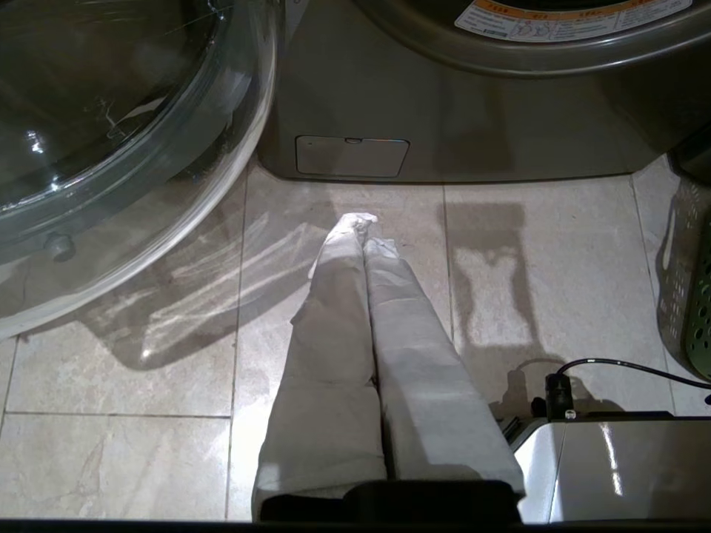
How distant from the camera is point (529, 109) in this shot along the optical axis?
652mm

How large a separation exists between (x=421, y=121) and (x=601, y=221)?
1.334 feet

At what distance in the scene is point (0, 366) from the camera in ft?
2.280

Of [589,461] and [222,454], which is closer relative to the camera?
[589,461]

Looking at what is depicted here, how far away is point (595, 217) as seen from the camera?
86.4cm

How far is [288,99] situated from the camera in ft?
2.003

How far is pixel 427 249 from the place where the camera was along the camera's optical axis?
2.684 ft

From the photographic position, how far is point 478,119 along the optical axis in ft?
2.181

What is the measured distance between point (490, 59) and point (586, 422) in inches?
16.07

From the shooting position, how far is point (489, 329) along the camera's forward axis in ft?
2.583

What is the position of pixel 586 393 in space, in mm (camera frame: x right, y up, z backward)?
(355, -197, -772)

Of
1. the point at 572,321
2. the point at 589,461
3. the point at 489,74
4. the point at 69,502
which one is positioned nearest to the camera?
the point at 589,461

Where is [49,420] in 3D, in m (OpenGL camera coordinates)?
(-0.460, -0.231, -0.681)

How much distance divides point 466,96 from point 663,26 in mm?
216

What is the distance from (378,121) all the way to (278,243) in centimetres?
26.5

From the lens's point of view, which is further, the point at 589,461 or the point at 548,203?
the point at 548,203

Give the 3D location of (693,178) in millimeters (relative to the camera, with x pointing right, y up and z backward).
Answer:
(590, 154, -891)

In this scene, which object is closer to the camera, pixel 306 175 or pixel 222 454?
pixel 222 454

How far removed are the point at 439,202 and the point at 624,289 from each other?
1.100ft

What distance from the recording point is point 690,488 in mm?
494

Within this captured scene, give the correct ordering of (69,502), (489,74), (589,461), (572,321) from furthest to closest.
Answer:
(572,321)
(69,502)
(489,74)
(589,461)

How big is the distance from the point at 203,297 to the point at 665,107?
28.23 inches

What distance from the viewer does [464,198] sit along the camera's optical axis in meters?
0.853
